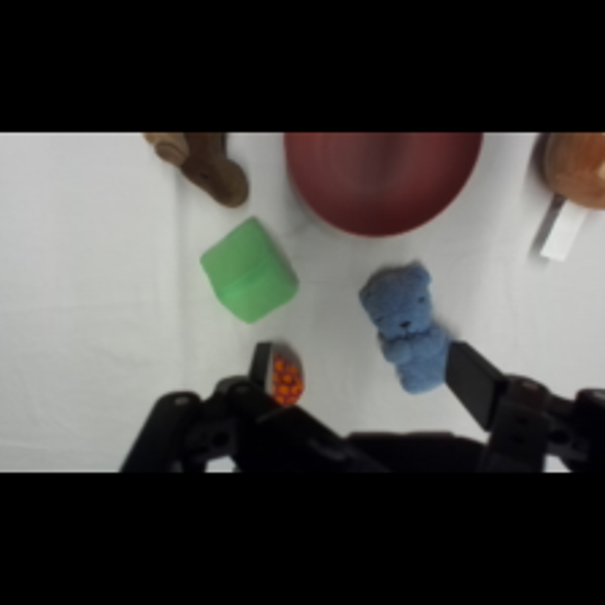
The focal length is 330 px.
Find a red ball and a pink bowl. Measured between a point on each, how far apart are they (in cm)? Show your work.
Red ball: pixel (287, 379), depth ≈ 37.0 cm
Pink bowl: pixel (382, 176), depth ≈ 34.5 cm
Offset across the image ≈ 24.2 cm
Depth offset = 37.0 − 34.5 = 2.5 cm
Distance = √(offset across the image² + depth offset²) = √(24.2² + 2.5²) = 24.3 cm
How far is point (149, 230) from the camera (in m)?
0.368
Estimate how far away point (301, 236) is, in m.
0.369
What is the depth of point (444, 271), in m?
0.380
